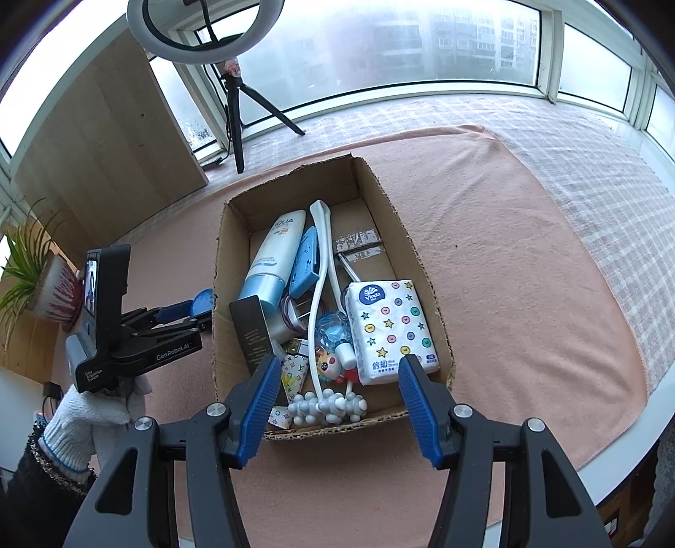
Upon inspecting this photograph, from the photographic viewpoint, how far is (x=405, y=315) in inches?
7.27

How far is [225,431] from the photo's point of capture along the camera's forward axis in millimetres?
69

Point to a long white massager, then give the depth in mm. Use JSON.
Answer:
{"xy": [326, 405], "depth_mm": 160}

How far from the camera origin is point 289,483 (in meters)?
0.185

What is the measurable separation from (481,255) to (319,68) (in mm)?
515

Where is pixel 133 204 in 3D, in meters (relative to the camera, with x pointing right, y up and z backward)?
(-0.457, 0.196, -0.421)

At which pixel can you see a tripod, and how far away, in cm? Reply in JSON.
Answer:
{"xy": [233, 110], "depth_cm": 34.6}

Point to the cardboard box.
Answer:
[426, 270]

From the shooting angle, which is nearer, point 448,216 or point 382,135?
point 448,216

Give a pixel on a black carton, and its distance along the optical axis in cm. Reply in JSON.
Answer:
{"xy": [252, 333], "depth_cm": 20.9}

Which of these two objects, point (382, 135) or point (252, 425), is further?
point (382, 135)

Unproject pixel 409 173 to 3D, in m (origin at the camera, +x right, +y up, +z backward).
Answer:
(0.099, 0.166, -0.326)

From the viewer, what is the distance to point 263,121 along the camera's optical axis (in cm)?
49.2

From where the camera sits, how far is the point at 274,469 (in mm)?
194

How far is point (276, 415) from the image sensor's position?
20.2cm

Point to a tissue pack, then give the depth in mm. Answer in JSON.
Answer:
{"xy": [390, 331], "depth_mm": 176}

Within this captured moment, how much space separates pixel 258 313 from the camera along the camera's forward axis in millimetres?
207

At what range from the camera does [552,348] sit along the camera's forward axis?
18.3cm

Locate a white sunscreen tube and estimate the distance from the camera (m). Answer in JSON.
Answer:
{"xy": [276, 257], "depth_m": 0.241}

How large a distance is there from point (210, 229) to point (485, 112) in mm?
590

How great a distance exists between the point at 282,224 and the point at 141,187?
402mm

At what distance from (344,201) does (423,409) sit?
28.2cm
